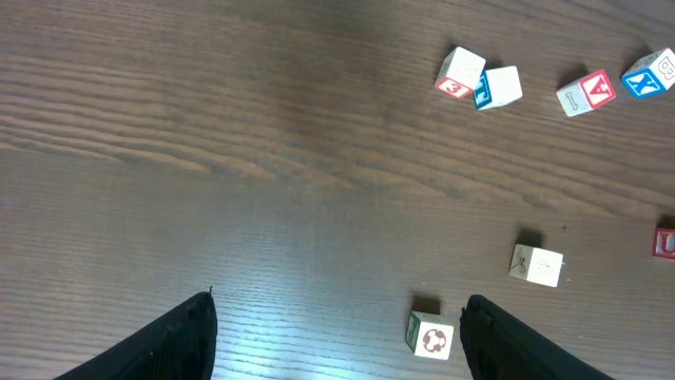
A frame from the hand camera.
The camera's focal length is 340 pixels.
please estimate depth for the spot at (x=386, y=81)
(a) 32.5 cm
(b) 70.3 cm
(a)
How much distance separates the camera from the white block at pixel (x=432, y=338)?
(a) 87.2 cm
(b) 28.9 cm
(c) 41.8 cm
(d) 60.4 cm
(b)
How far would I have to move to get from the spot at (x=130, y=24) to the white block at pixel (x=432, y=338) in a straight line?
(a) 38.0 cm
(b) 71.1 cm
(a)
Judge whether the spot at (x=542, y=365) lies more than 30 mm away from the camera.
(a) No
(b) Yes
(b)
